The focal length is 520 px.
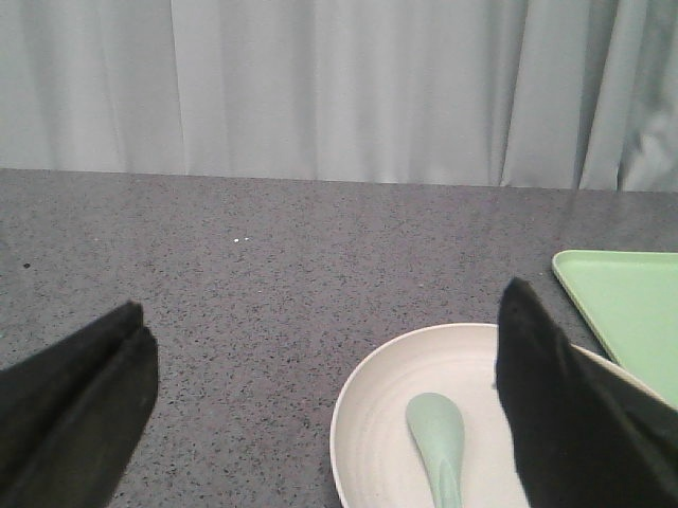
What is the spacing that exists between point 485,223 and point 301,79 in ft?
0.974

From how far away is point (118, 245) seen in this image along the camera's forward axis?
55.5 centimetres

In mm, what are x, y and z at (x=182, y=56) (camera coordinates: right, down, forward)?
(-198, -219, 658)

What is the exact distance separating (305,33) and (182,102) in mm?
185

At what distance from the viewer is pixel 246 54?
2.158 ft

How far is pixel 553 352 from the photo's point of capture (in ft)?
0.281

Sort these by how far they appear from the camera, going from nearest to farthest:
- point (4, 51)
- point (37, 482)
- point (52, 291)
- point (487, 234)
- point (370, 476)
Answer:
point (37, 482) → point (370, 476) → point (52, 291) → point (487, 234) → point (4, 51)

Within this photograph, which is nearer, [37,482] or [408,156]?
[37,482]

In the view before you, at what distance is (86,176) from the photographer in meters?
0.720

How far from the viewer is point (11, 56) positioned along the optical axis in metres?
0.661

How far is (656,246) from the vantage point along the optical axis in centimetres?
59.2

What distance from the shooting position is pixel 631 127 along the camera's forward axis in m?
0.705

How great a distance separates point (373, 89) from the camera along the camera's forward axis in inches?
26.77

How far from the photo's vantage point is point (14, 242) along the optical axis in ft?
1.814

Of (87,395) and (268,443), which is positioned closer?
(87,395)

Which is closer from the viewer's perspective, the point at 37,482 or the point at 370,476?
the point at 37,482

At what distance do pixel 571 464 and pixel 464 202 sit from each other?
0.624 metres

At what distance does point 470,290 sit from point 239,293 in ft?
0.720

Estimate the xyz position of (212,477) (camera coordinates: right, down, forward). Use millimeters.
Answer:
(-76, 148, 313)

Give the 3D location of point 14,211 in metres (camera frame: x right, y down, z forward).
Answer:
(-0.384, -0.023, 0.618)

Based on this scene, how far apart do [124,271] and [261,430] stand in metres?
0.247

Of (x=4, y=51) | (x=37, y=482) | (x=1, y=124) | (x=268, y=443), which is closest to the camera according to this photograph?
(x=37, y=482)

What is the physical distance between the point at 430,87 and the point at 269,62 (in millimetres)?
210
